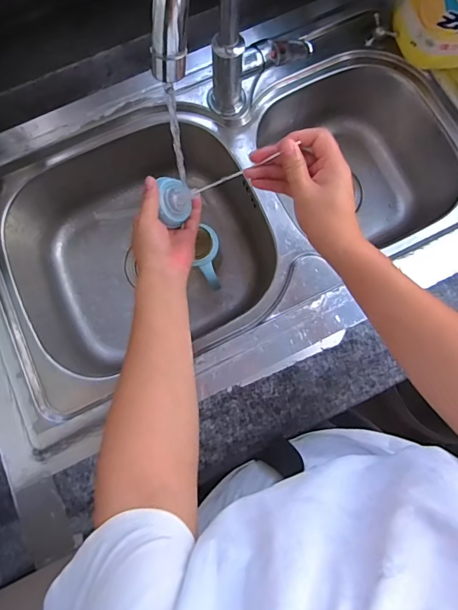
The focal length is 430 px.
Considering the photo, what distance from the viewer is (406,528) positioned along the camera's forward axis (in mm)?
265

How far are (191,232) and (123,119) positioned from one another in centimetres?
22.8

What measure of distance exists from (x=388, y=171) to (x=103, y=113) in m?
0.50

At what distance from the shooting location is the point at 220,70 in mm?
507

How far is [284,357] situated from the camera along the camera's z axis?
555 millimetres

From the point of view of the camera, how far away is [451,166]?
680 mm

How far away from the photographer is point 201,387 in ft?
1.80

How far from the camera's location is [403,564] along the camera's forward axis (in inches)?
9.79

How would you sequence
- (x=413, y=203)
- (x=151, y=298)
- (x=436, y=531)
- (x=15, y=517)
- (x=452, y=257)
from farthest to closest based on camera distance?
1. (x=413, y=203)
2. (x=452, y=257)
3. (x=15, y=517)
4. (x=151, y=298)
5. (x=436, y=531)

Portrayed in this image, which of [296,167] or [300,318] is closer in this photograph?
[296,167]

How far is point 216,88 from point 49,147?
252mm

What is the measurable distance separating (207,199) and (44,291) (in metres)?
0.31

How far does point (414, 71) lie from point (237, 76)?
28.2 centimetres

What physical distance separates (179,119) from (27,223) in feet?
0.91

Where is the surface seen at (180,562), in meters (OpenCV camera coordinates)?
(-0.032, 0.156, 0.297)

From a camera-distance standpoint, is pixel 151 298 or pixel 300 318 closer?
pixel 151 298

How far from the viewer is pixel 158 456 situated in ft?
1.17

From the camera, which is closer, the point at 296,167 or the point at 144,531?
the point at 144,531

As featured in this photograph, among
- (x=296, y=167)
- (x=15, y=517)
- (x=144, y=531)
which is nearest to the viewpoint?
(x=144, y=531)

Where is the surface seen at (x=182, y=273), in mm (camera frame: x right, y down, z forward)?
(-52, -39, 462)

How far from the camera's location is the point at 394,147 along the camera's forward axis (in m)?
0.73

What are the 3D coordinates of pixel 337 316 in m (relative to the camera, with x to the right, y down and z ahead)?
(0.137, 0.008, 0.564)

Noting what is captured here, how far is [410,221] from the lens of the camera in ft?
2.45
